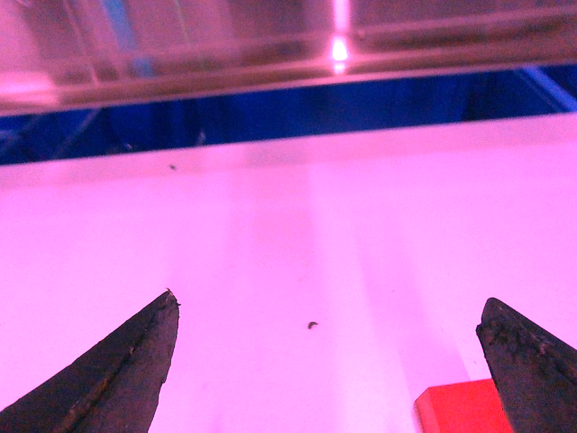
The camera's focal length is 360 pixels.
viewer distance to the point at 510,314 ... 92 mm
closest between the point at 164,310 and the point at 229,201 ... the point at 164,310
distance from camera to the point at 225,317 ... 243 mm
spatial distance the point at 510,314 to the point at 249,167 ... 271 mm
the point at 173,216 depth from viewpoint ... 305 mm
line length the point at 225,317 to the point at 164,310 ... 161 mm
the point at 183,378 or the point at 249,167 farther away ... the point at 249,167
